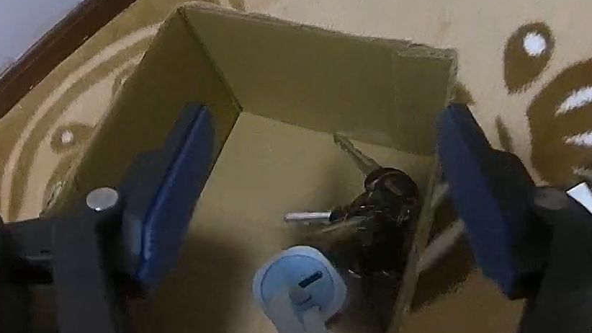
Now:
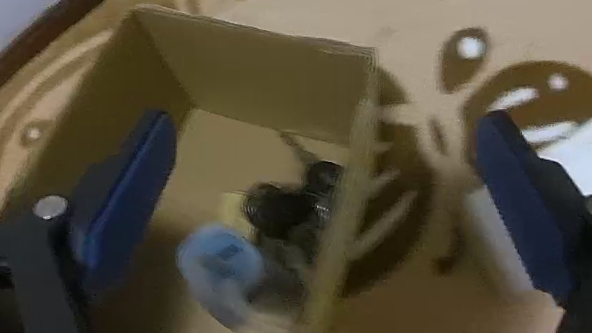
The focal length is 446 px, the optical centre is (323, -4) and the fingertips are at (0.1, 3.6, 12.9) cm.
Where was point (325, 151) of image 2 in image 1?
[386, 156]
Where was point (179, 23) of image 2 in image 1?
[229, 21]
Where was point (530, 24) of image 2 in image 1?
out of view
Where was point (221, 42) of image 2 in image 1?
[276, 41]
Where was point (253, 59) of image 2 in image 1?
[315, 60]
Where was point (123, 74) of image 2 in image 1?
[168, 74]
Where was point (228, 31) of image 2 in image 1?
[285, 29]
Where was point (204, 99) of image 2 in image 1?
[252, 101]
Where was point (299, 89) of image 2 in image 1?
[364, 91]
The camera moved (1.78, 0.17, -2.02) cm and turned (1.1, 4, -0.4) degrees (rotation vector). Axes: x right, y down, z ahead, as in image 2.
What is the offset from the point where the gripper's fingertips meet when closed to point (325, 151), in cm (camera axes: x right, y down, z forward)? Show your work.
Same point in image 1: (386, 156)
Lens distortion: too large to triangulate
Depth by eye: about 27.1 cm
Right of the camera: about 0.1 cm
Down from the camera: about 9.8 cm
From the fingertips = (right, down, depth) - fingertips = (0.1, 9.8, 27.1) - (0.1, 3.6, 12.9) = (0.0, 6.2, 14.2) cm
Between the fingers? no
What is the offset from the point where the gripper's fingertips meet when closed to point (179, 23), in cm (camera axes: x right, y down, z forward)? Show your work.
Same point in image 1: (229, 21)
Lens distortion: too large to triangulate
Depth by eye: about 22.9 cm
Right of the camera: about -7.7 cm
Down from the camera: about 1.4 cm
From the fingertips = (right, down, depth) - fingertips = (-7.7, 1.4, 22.9) - (0.1, 3.6, 12.9) = (-7.8, -2.2, 10.0) cm
Between the fingers? no
